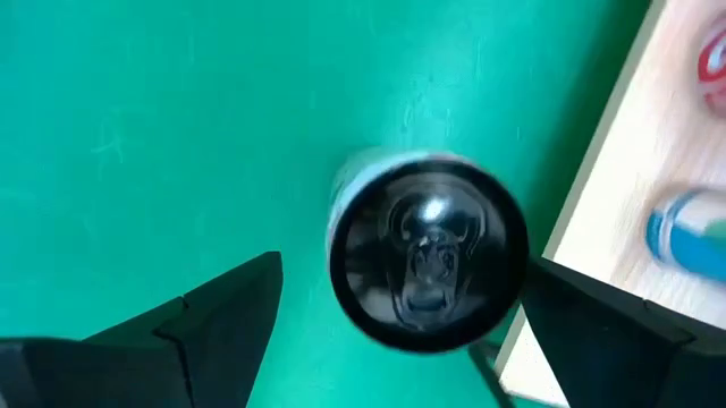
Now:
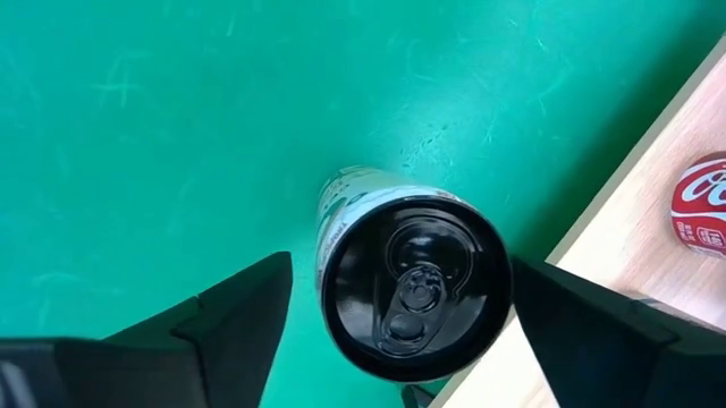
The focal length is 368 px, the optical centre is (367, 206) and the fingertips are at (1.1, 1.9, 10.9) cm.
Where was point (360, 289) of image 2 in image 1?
[370, 268]
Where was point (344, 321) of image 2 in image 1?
[361, 301]
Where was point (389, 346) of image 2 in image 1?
[412, 319]
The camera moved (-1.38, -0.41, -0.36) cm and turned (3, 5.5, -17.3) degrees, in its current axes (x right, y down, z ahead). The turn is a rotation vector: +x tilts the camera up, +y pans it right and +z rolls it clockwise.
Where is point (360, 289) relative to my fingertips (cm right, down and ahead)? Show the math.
Match in image 1: (370, 268)
Lens distortion: small
With the camera's turn undone = (370, 268) rotated by (-3, -5.5, 17.3) degrees = (313, 281)
Disparity in x = 313 − 360 = -47 px
Pixels from centre = 313 − 367 = -54 px
Depth = (focal length × move right − pixels from centre × move ahead) ÷ disparity = (368 × (-1.38) − (-54) × (-0.36)) ÷ (-47) = (-507.84 − 19.44) ÷ (-47) = -527.28 ÷ (-47) = 11.2 cm
Right of the camera = (x − centre x) × depth ÷ focal length = (360 − 367) × 11.2 ÷ 368 = -0.2 cm
Down from the camera = (y − centre y) × depth ÷ focal length = (289 − 206) × 11.2 ÷ 368 = 2.5 cm
Offset = (right, down, depth) − fingertips = (-0.2, 2.5, 11.2) − (1.1, 1.9, 10.9) = (-1.3, 0.6, 0.3) cm
Would the fingertips close on that exact spot? yes
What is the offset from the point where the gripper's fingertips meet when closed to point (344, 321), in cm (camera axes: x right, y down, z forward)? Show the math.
Match in image 1: (361, 301)
Lens distortion: small
With the camera's turn undone = (361, 301) rotated by (-3, -5.5, 17.3) degrees = (294, 311)
Disparity in x = 294 − 344 = -50 px
Pixels from centre = 294 − 367 = -73 px
Depth = (focal length × move right − pixels from centre × move ahead) ÷ disparity = (368 × (-1.38) − (-73) × (-0.36)) ÷ (-50) = (-507.84 − 26.28) ÷ (-50) = -534.12 ÷ (-50) = 10.7 cm
Right of the camera = (x − centre x) × depth ÷ focal length = (344 − 367) × 10.7 ÷ 368 = -0.7 cm
Down from the camera = (y − centre y) × depth ÷ focal length = (321 − 206) × 10.7 ÷ 368 = 3.3 cm
Offset = (right, down, depth) − fingertips = (-0.7, 3.3, 10.7) − (1.1, 1.9, 10.9) = (-1.8, 1.4, -0.2) cm
Would the fingertips close on that exact spot? maybe
